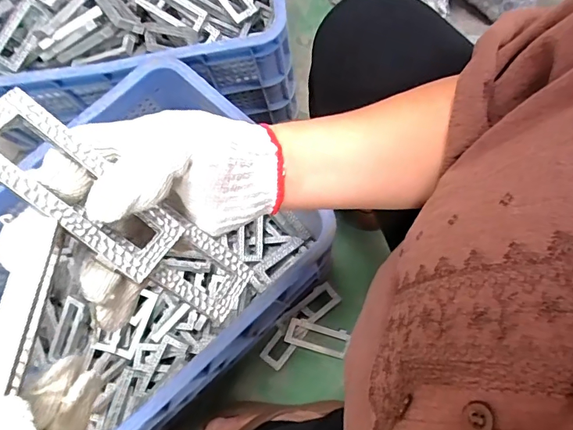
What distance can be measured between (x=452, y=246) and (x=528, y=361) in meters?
0.063

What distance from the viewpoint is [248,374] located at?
76.1 cm

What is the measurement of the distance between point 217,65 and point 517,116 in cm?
51.2

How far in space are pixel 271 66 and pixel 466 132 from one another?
0.470 metres

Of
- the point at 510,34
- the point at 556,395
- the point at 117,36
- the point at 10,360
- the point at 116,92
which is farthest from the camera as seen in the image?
the point at 117,36

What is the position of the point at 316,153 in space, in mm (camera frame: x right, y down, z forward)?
(20, -41, 296)

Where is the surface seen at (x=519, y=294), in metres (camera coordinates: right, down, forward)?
(0.095, 0.032, 0.175)

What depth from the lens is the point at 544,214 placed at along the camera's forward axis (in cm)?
17.5

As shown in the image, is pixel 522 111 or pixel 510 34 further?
pixel 510 34

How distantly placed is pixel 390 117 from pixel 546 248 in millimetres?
163

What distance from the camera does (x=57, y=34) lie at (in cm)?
70.7

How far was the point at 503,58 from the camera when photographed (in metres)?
0.266

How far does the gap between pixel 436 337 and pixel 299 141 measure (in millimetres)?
154

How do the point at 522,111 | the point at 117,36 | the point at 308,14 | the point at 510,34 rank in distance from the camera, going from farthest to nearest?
the point at 308,14 → the point at 117,36 → the point at 510,34 → the point at 522,111

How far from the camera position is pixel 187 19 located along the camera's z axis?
2.235ft

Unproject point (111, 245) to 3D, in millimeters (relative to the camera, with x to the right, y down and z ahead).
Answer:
(-95, 16, 251)

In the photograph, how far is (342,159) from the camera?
0.970 feet

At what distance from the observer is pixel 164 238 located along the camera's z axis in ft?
0.869

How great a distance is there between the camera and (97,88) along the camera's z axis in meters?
0.679

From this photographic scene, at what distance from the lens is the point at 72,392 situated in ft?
0.758

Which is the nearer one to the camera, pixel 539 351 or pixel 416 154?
pixel 539 351

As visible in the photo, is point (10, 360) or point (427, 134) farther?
point (427, 134)

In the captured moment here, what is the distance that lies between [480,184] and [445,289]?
58 millimetres
